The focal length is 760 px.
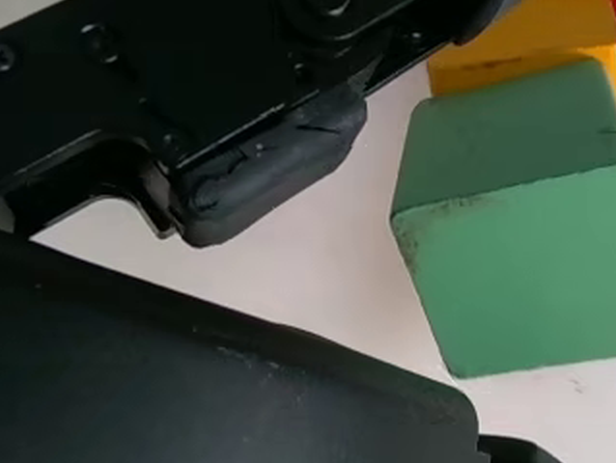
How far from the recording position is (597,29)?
0.543 ft

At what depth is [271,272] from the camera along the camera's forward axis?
13.65 inches

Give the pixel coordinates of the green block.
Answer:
(528, 218)

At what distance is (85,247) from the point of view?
36.3 centimetres

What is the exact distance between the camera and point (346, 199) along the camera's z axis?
31.6 cm

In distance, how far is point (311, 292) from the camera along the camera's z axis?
348 mm

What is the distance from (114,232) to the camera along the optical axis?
353 millimetres

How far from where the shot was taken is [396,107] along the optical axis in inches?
11.28
